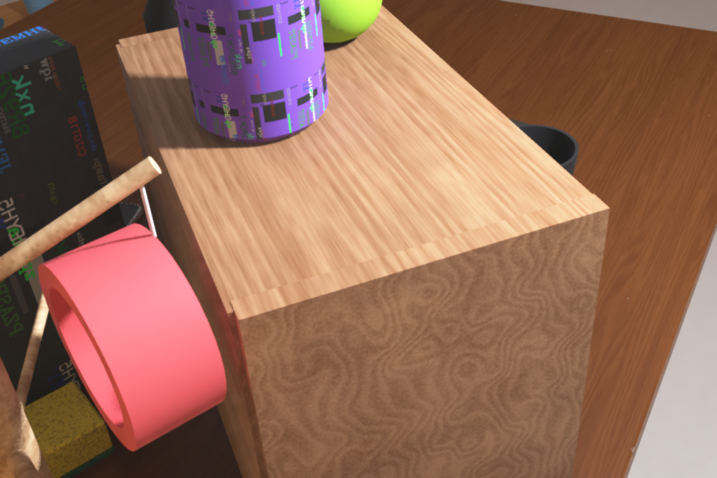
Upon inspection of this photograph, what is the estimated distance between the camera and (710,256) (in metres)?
1.860

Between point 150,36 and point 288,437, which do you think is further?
point 150,36

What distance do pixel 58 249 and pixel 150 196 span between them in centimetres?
29.9

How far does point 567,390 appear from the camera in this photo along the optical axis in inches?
21.52

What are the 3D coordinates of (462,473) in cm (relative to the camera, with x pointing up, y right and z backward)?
(-14.8, 6.6, -55.4)

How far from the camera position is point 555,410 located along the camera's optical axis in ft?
1.816

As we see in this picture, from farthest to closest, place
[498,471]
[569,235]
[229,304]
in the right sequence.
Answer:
[498,471] → [569,235] → [229,304]

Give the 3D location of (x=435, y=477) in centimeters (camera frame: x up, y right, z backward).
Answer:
(-14.8, 4.8, -54.5)

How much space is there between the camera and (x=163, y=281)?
397 millimetres

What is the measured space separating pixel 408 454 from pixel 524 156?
0.189 m

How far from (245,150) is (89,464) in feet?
0.942

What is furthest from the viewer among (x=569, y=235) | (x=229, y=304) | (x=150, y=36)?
(x=150, y=36)

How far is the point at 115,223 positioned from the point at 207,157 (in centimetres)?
18.2

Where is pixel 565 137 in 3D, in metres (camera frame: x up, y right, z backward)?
(0.091, 0.187, -0.794)

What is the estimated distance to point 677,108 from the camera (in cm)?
103.1

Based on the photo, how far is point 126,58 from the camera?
0.652 metres

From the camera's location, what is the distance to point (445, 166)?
1.672 ft

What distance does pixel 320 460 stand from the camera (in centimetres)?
49.5

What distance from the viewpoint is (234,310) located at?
1.379ft

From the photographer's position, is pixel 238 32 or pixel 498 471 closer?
pixel 238 32

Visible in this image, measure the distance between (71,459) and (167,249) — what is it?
0.198 m

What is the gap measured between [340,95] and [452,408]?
21.9 centimetres
